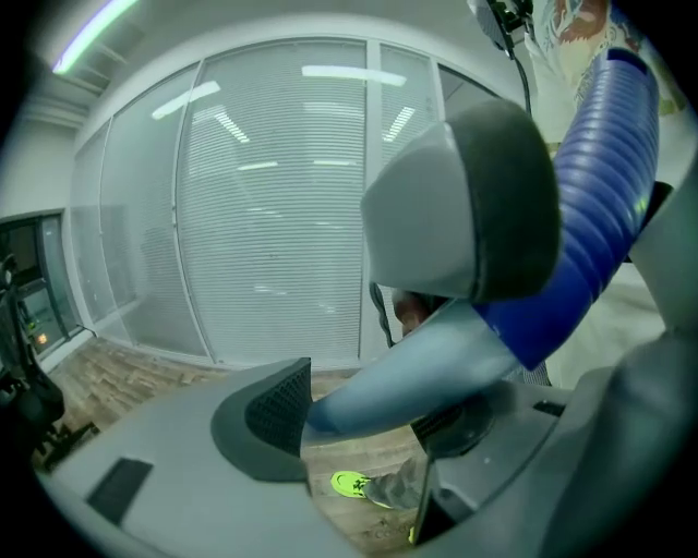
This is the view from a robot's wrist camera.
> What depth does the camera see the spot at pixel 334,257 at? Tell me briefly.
Looking through the camera, the spot at pixel 334,257 is about 97.2 cm away.
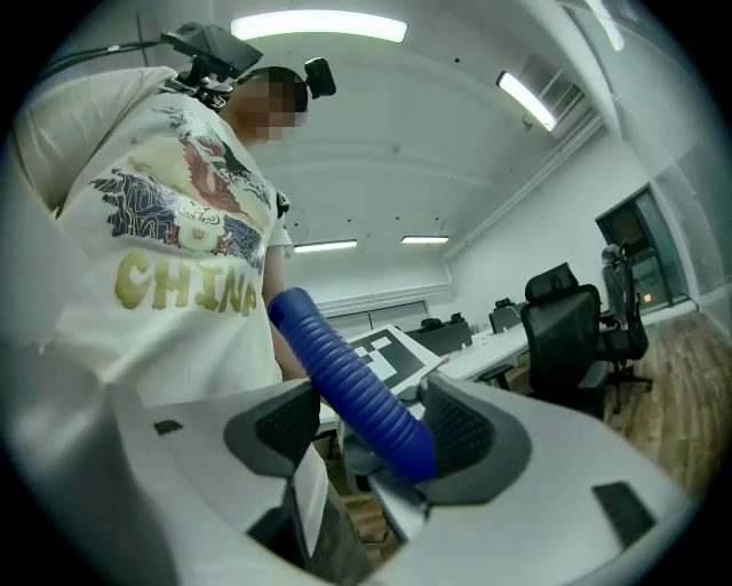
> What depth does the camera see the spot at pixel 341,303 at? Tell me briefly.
Looking through the camera, the spot at pixel 341,303 is about 470.1 cm away.
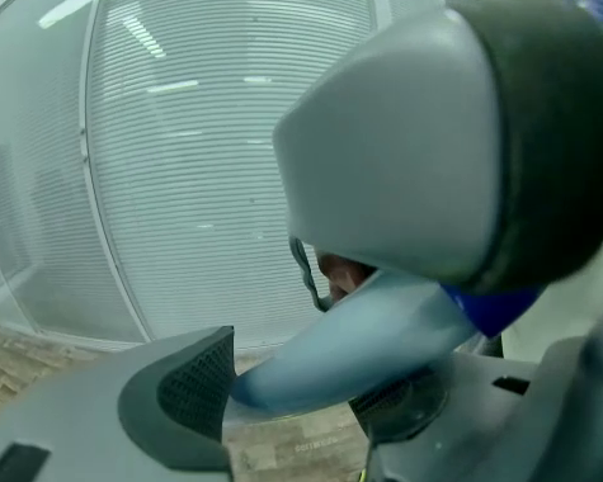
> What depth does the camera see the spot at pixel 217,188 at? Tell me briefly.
Looking through the camera, the spot at pixel 217,188 is about 67.9 cm away.
